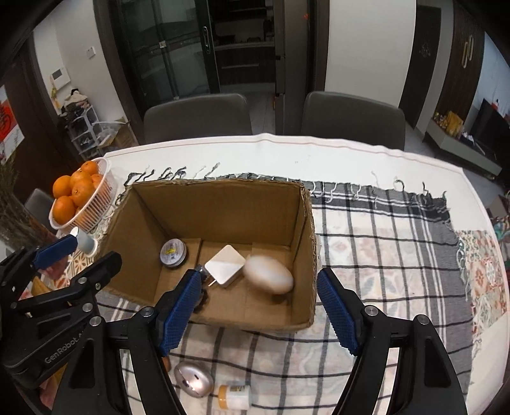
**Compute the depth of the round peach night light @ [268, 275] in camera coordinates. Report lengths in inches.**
10.0 inches or so.

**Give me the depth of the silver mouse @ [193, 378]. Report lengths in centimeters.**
The depth is 19.2 centimeters.

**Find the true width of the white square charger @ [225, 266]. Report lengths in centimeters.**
I'd put it at 5.4 centimeters.

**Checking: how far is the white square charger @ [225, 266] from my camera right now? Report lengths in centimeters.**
Close to 28.6 centimeters.

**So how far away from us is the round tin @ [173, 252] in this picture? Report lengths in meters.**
Around 0.299 meters.

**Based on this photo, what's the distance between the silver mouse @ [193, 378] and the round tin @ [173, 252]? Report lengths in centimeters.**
Somewhere around 20.1 centimeters.

